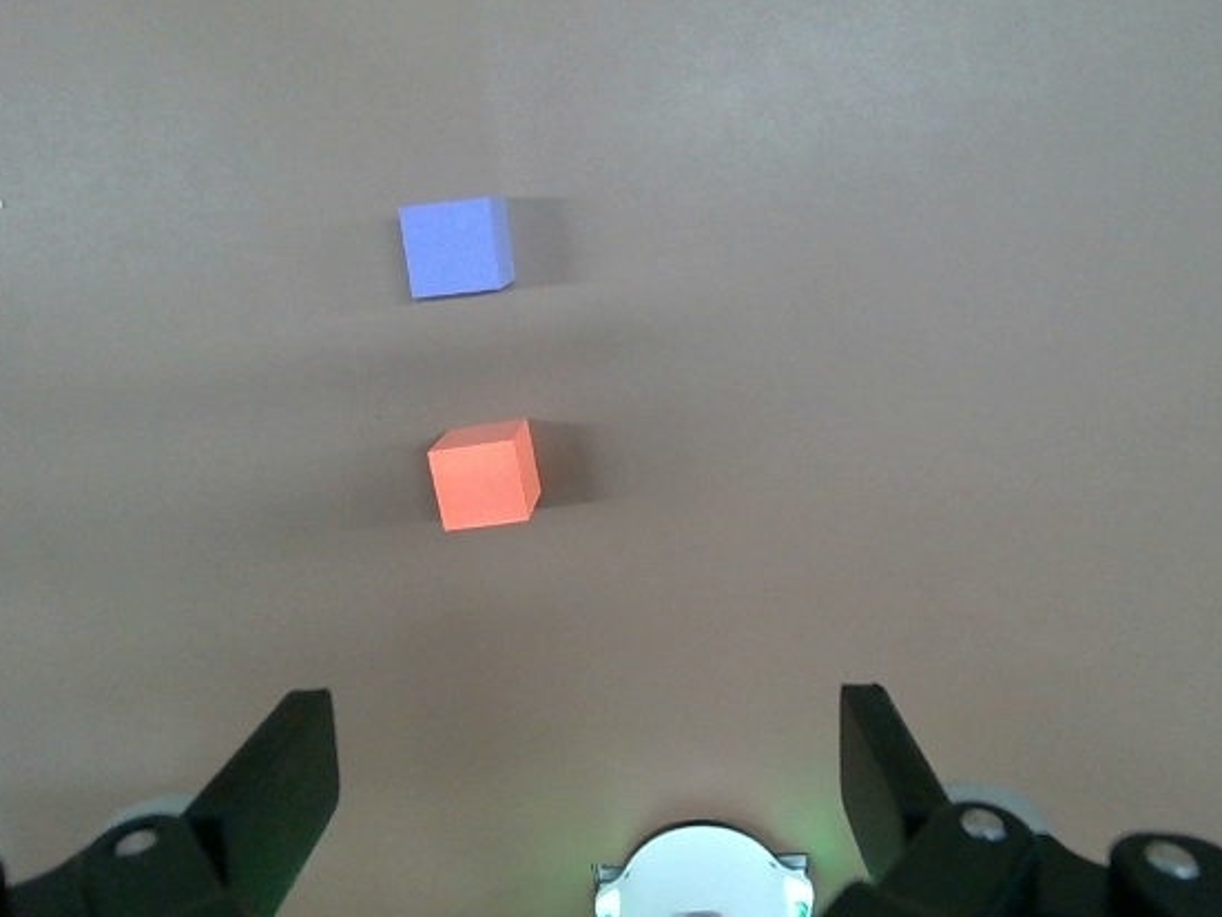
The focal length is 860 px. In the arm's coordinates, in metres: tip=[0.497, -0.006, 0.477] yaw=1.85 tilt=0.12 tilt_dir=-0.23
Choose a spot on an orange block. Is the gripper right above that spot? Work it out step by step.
Orange block: pixel (485, 464)
Going straight down, the gripper lands at: (661, 327)
Gap right in the picture ≈ -0.122 m
Gap up in the picture ≈ -0.087 m
Picture right, in the arm's axes = (cos(yaw), sin(yaw)) = (cos(1.85), sin(1.85)) = (-0.276, 0.961)
Picture up, in the arm's axes = (-sin(yaw), cos(yaw)) = (-0.961, -0.276)
Move = gap right × picture right + gap up × picture up = -0.122 × (-0.276, 0.961) + (-0.087) × (-0.961, -0.276) = (0.117, -0.093) m
Goal = tip + move = (0.497, -0.006) + (0.117, -0.093) = (0.614, -0.099) m
Distance to move = √(0.117² + (-0.093)²) = 0.149 m
Lined up (within 0.02 m)? 0.149 ≥ 0.02, so no
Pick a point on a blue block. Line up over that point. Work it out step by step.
Blue block: pixel (454, 240)
Going straight down, the gripper lands at: (661, 327)
Gap right in the picture ≈ -0.134 m
Gap up in the picture ≈ 0.067 m
Picture right, in the arm's axes = (cos(yaw), sin(yaw)) = (cos(1.85), sin(1.85)) = (-0.276, 0.961)
Picture up, in the arm's axes = (-sin(yaw), cos(yaw)) = (-0.961, -0.276)
Move = gap right × picture right + gap up × picture up = -0.134 × (-0.276, 0.961) + 0.067 × (-0.961, -0.276) = (-0.027, -0.147) m
Goal = tip + move = (0.497, -0.006) + (-0.027, -0.147) = (0.470, -0.153) m
Distance to move = √((-0.027)² + (-0.147)²) = 0.149 m
Lined up before moving (within 0.02 m)? 0.149 ≥ 0.02, so no
